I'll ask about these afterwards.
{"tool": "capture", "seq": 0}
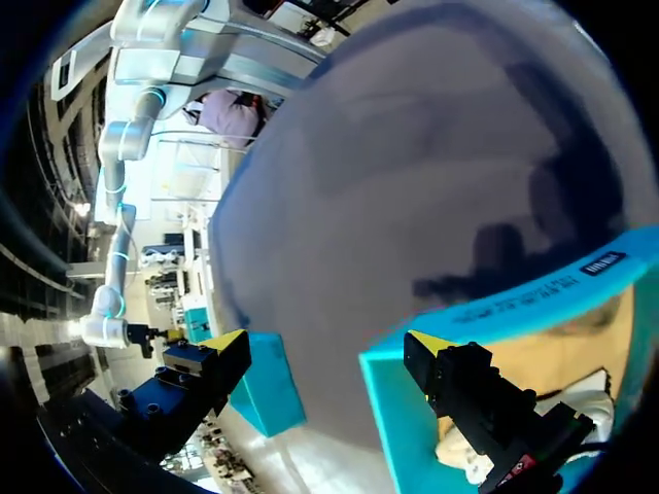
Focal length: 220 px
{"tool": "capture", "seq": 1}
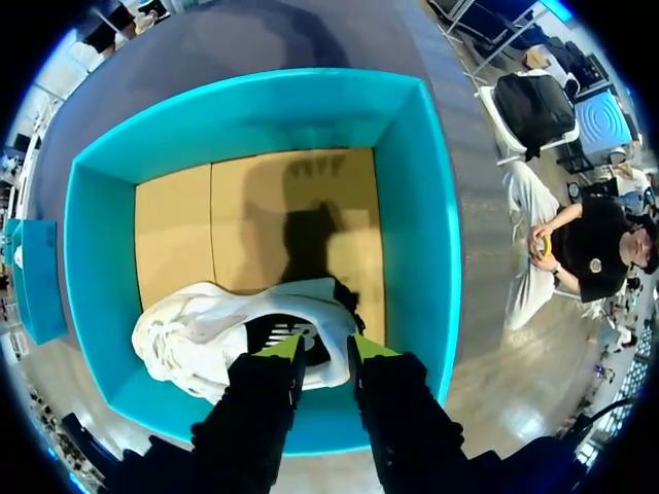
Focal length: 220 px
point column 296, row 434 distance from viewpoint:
139 millimeters.
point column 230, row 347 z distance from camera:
139 millimeters.
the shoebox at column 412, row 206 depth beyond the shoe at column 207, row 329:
31 millimeters.
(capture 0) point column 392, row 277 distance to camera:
326 millimeters.
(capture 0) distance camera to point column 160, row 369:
56 millimeters.
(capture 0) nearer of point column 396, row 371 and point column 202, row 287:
Point column 396, row 371.
